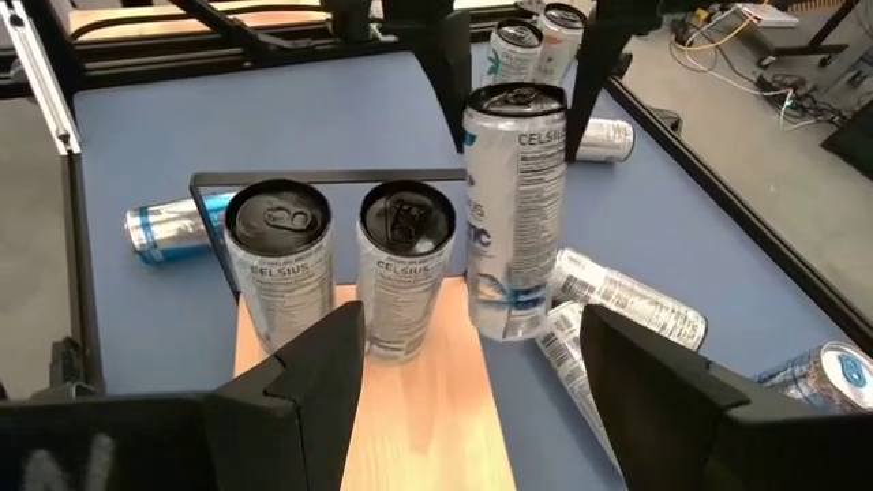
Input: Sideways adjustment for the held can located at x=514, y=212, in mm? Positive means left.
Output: -28
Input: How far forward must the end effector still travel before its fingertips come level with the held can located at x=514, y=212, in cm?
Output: 13.0
